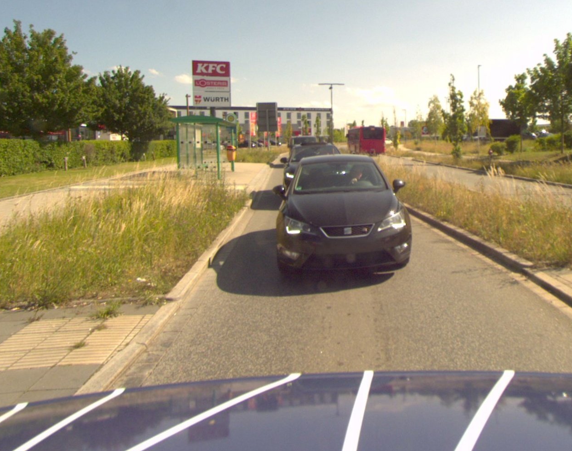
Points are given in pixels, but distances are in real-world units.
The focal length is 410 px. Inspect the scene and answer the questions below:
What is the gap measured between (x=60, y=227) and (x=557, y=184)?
1543cm

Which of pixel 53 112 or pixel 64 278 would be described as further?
pixel 53 112

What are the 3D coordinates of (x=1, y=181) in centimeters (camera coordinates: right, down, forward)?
(-1004, -181, 1758)

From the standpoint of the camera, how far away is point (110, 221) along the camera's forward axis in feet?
26.4

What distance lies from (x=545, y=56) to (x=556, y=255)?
85.7 feet

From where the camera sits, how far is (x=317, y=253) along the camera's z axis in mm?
4570

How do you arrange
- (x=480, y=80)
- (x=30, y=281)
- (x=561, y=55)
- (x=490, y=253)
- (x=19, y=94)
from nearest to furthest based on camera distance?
(x=30, y=281), (x=490, y=253), (x=19, y=94), (x=561, y=55), (x=480, y=80)

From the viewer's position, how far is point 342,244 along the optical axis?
4605 millimetres

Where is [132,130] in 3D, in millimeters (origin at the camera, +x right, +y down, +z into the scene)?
(-9670, -6432, 29349)

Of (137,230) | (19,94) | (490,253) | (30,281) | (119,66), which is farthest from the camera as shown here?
(119,66)

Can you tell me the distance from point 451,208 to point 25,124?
19.2 m

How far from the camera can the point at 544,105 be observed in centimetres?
2452

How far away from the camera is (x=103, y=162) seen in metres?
26.6

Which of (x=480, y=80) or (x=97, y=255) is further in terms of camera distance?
(x=480, y=80)

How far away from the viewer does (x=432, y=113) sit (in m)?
49.9

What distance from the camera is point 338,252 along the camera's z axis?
4.53 metres

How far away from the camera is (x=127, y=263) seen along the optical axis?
5.82m

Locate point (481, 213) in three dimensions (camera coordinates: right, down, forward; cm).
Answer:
(365, -19, 718)

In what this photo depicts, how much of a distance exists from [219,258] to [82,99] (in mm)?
16778

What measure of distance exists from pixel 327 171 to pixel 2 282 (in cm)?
390

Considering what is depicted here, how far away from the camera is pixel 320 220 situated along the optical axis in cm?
496

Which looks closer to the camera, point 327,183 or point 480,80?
point 327,183

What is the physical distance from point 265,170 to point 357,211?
60.9 ft
